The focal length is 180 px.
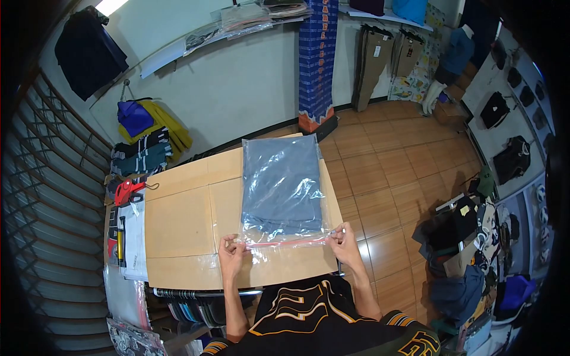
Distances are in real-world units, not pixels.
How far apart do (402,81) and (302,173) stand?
2142 millimetres

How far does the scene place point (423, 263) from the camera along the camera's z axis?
1.192 m

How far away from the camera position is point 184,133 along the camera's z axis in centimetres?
154.6

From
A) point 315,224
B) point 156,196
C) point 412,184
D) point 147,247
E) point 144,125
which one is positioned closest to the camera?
point 315,224

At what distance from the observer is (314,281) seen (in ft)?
1.643

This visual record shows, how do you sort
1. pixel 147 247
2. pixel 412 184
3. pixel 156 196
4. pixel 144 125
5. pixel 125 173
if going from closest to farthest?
pixel 147 247 < pixel 156 196 < pixel 125 173 < pixel 144 125 < pixel 412 184

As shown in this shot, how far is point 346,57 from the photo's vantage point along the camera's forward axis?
1.388 m

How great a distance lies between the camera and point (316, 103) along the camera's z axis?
4.859 ft

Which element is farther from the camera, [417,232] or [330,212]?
[417,232]

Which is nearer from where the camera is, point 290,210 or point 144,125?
point 290,210

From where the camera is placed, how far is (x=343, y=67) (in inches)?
57.45

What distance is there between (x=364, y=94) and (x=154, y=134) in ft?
6.316

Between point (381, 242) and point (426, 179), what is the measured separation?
33.89 inches

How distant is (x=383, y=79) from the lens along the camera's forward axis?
1.572m

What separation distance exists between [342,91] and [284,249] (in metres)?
1.734

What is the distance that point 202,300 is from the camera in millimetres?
690

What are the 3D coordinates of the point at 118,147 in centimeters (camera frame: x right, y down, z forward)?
(-114.7, -24.4, 88.2)

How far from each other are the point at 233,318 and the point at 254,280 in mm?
153

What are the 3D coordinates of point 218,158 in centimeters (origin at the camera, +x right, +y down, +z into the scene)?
(-25.0, -9.3, 68.6)

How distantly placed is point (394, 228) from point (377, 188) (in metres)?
0.412

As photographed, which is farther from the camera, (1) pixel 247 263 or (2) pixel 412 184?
(2) pixel 412 184

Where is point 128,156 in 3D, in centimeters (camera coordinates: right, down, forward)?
(-100.4, -17.1, 87.1)

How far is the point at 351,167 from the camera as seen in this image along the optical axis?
5.377 ft
